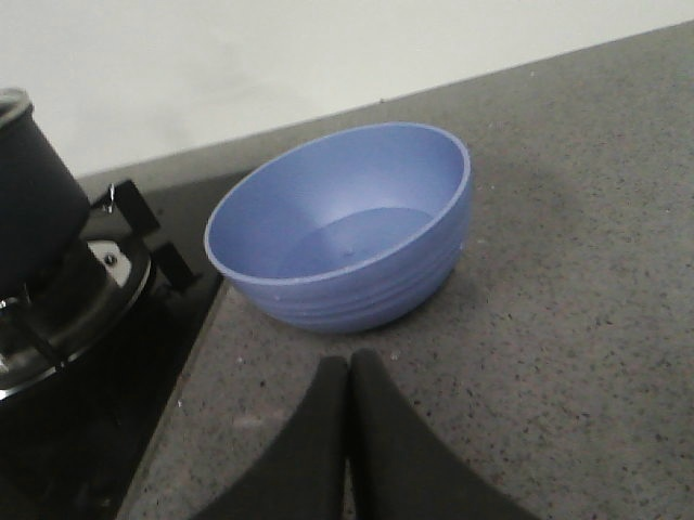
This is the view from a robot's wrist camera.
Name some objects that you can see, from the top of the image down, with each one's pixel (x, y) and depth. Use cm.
1. black pot: [43, 208]; 32.9 cm
2. blue plastic bowl: [352, 230]; 34.8 cm
3. black gas stove: [100, 342]; 35.2 cm

